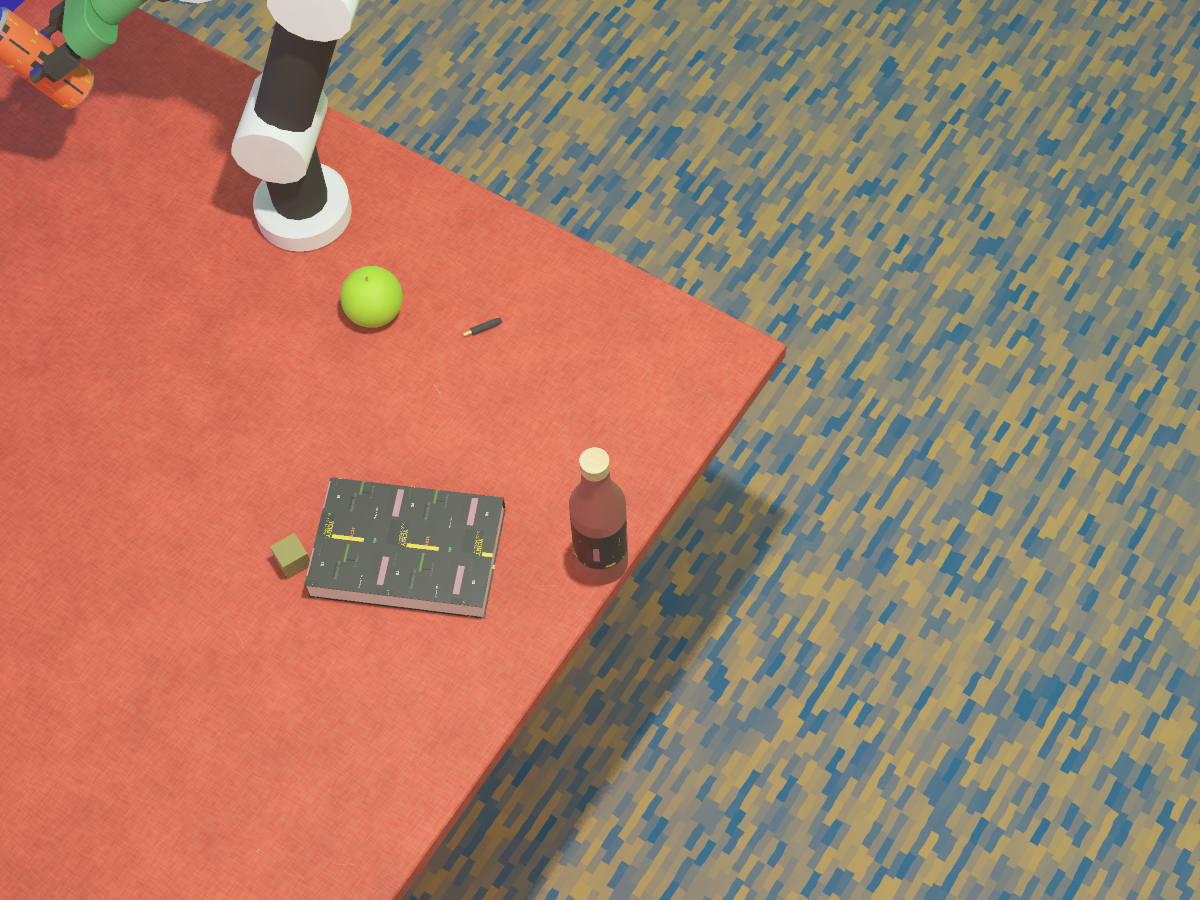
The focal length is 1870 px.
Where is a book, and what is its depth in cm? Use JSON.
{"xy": [406, 547], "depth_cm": 206.9}
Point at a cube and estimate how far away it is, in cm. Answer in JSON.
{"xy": [290, 555], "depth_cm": 206.8}
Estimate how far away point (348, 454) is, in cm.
216.4
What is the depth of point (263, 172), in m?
2.186
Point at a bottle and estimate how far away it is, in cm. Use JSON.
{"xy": [598, 521], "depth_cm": 194.6}
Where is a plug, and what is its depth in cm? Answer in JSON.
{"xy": [483, 327], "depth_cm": 223.3}
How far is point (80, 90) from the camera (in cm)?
217.7
